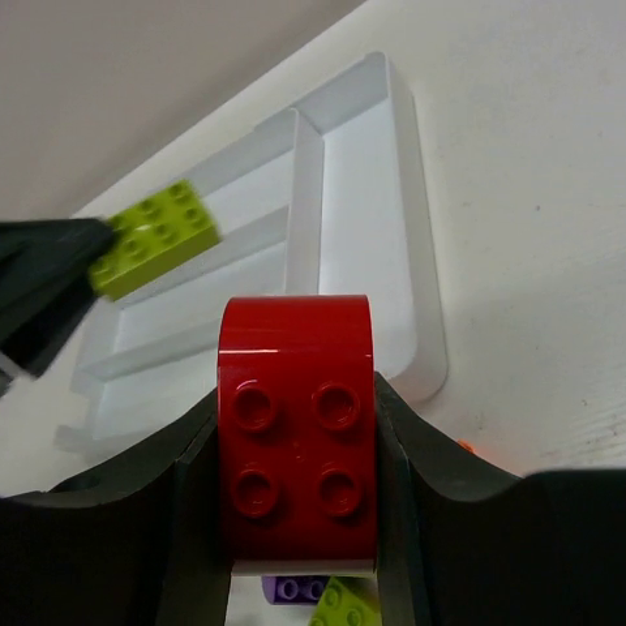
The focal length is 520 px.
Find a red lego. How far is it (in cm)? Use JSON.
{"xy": [298, 424], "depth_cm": 9.7}
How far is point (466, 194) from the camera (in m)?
0.34
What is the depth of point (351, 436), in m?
0.10
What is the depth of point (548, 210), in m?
0.30
